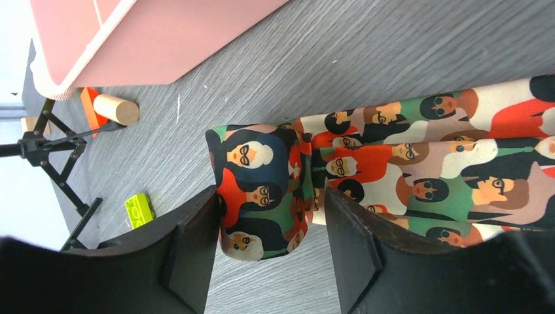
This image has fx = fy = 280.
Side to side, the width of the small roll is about 0.022 meters.
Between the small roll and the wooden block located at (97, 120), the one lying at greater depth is the wooden block.
